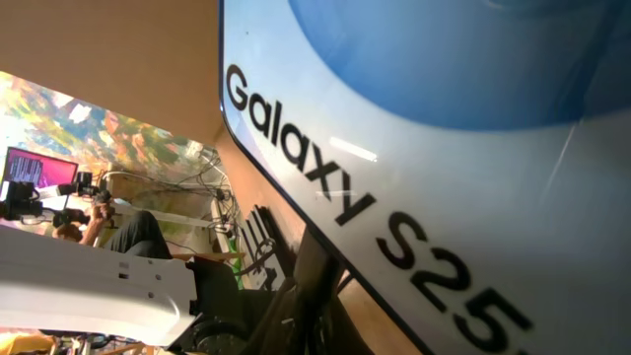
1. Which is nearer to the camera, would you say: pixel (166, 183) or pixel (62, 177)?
Pixel (62, 177).
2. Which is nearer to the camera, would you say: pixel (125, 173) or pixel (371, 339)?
Pixel (371, 339).
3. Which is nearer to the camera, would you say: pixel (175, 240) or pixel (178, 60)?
Pixel (178, 60).
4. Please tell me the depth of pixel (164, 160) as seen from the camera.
About 2.42 m.
